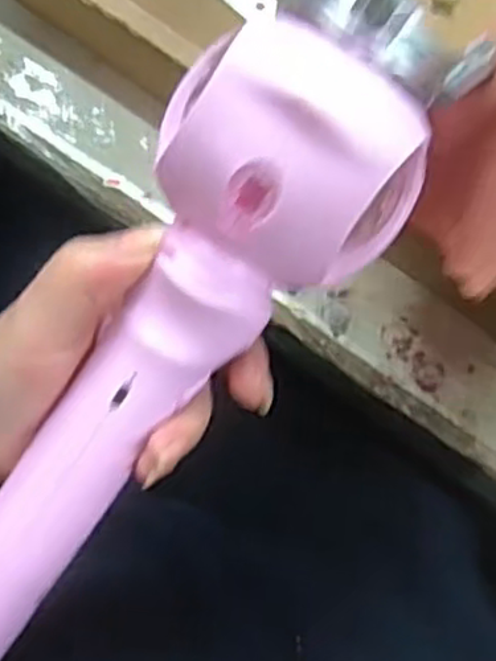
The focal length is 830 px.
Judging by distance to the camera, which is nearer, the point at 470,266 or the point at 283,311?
the point at 470,266

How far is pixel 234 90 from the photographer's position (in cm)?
23.9

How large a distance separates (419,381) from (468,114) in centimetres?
15.1

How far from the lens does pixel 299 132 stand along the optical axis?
233mm

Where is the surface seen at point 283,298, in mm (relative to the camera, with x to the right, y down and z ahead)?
(17, -16, 404)

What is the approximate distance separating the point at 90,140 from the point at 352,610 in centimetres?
28.8

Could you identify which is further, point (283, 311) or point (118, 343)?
point (283, 311)

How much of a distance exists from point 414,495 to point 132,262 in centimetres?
30.0

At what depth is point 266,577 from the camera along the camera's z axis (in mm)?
456

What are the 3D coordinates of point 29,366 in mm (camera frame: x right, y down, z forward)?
(-76, 12, 284)

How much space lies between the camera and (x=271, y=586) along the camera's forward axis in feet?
1.491

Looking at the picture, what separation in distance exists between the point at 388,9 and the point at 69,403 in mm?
168

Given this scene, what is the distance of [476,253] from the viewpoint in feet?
1.012

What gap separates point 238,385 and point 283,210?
0.075m

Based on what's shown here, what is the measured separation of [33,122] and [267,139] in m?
0.200

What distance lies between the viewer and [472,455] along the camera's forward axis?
0.409 meters

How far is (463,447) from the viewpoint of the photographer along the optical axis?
0.409 metres

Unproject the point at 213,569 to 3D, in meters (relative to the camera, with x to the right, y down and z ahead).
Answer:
(-0.019, 0.127, 0.447)

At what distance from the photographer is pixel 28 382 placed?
288mm

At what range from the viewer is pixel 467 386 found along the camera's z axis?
41.1 cm
